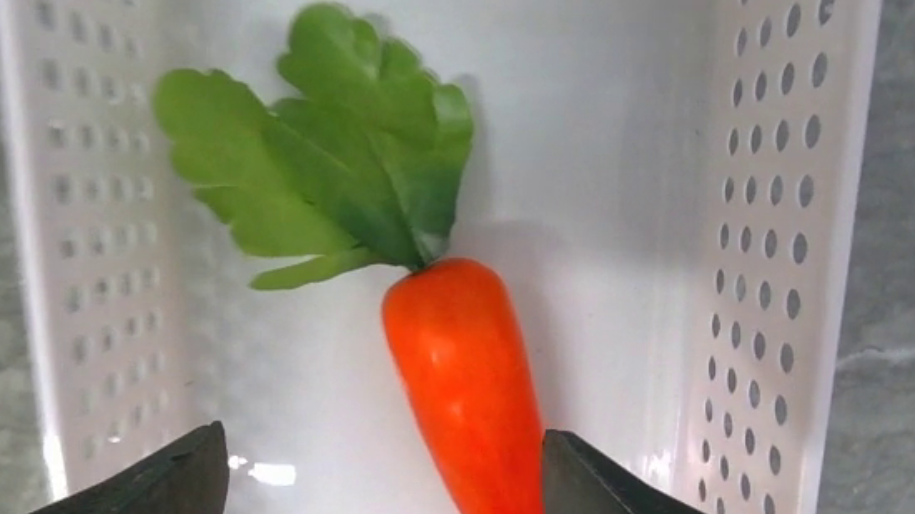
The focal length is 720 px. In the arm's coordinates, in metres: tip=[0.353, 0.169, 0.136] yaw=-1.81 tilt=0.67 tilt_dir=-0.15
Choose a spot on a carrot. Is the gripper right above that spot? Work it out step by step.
Carrot: pixel (450, 318)
Where the gripper would land: (415, 359)
Offset right in the picture ≈ 0.010 m
Offset up in the picture ≈ 0.013 m
Picture right, in the arm's axes = (cos(yaw), sin(yaw)) = (cos(-1.81), sin(-1.81)) = (-0.237, -0.972)
Picture up, in the arm's axes = (-sin(yaw), cos(yaw)) = (0.972, -0.237)
Move = offset right × picture right + offset up × picture up = 0.010 × (-0.237, -0.972) + 0.013 × (0.972, -0.237) = (0.010, -0.013) m
Target = tip + move = (0.353, 0.169) + (0.010, -0.013) = (0.363, 0.156) m
Length of the move = √(0.010² + (-0.013)²) = 0.016 m
Lined up (within 0.02 m)? 0.016 < 0.02, so yes
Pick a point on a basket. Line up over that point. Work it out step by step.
Basket: pixel (661, 74)
Where the gripper would land: (415, 359)
Offset right in the picture ≈ 0.082 m
Offset up in the picture ≈ 0.092 m
Picture right, in the arm's axes = (cos(yaw), sin(yaw)) = (cos(-1.81), sin(-1.81)) = (-0.237, -0.972)
Picture up, in the arm's axes = (-sin(yaw), cos(yaw)) = (0.972, -0.237)
Move = offset right × picture right + offset up × picture up = 0.082 × (-0.237, -0.972) + 0.092 × (0.972, -0.237) = (0.070, -0.102) m
Target = tip + move = (0.353, 0.169) + (0.070, -0.102) = (0.423, 0.067) m
Length of the move = √(0.070² + (-0.102)²) = 0.124 m
Already lined up (within 0.02 m)? 0.124 ≥ 0.02, so no
